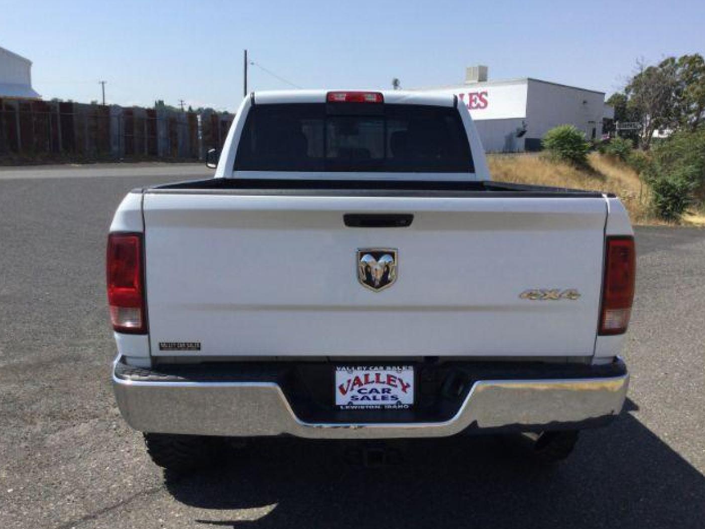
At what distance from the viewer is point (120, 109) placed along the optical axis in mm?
34270

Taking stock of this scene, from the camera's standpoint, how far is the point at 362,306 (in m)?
2.57

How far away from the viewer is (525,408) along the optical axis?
2608mm

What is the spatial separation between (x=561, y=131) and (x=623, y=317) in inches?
1178

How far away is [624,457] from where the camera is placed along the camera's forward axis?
12.2ft

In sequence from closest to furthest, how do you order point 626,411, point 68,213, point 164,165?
1. point 626,411
2. point 68,213
3. point 164,165

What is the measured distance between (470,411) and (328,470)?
123cm

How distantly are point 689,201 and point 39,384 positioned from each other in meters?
20.3

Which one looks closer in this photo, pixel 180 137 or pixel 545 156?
pixel 545 156

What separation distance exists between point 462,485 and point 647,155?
117 feet

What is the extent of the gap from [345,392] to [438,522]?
878 mm

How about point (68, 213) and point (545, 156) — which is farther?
point (545, 156)

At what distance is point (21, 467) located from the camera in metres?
3.44

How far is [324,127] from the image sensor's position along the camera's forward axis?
4.64 meters

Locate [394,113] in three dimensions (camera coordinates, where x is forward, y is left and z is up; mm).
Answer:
(4632, -305, 1085)

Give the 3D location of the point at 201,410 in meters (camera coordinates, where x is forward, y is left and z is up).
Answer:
(2.53, 0.60, -0.57)

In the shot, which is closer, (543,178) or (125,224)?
(125,224)

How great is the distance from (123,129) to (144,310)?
3478cm

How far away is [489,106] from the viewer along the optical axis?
5258 centimetres

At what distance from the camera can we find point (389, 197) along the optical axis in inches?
99.2

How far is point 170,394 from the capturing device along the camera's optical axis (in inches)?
99.2

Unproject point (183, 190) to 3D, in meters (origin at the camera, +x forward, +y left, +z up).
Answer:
(2.58, 0.68, 0.30)

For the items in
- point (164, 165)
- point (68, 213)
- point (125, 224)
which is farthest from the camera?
point (164, 165)
